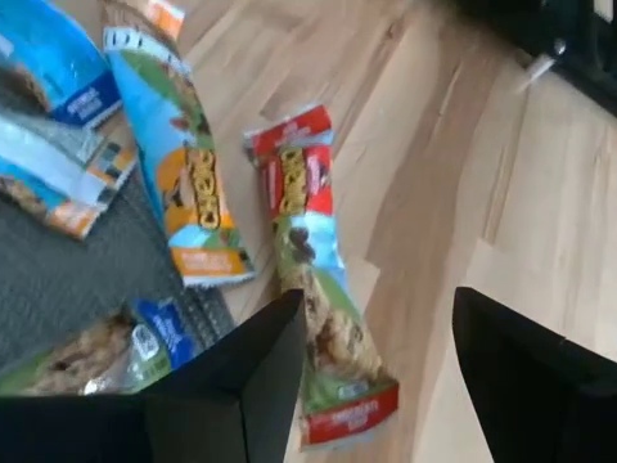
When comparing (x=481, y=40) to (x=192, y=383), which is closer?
(x=192, y=383)

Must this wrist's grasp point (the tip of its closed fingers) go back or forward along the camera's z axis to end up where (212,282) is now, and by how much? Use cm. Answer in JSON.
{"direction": "forward", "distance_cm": 4.3}

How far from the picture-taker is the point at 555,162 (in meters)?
0.273

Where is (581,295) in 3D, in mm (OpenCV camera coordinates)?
(162, 38, 234)

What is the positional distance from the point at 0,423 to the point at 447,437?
0.593 ft

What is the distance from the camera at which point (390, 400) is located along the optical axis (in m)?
0.153

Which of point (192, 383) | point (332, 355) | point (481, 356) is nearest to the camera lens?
point (192, 383)

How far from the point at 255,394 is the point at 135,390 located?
3.44 inches

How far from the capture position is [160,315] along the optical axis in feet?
0.477

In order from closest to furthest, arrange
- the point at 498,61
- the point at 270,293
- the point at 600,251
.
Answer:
1. the point at 270,293
2. the point at 600,251
3. the point at 498,61

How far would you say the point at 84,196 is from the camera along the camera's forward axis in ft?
0.522

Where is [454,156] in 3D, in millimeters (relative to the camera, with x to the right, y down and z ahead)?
(88, -45, 244)

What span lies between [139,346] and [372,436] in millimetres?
98

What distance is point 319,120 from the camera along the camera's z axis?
0.187 metres

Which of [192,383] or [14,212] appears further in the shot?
[14,212]

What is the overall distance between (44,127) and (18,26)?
43 mm

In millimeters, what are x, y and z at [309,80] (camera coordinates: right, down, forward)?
(1, -83, 230)

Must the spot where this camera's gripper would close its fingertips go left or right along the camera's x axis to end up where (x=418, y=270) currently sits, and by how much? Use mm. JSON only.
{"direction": "right", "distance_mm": 36}

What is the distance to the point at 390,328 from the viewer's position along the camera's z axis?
188mm

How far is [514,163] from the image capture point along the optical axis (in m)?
0.259

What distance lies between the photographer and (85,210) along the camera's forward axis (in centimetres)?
15.9

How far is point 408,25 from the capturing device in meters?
0.277

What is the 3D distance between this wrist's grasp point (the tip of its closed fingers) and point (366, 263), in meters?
0.090

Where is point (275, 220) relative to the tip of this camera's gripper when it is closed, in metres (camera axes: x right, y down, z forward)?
(-0.032, -0.023, 0.065)

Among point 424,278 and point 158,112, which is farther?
point 424,278

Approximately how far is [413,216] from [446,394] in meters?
0.088

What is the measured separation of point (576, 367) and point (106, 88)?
18.6 centimetres
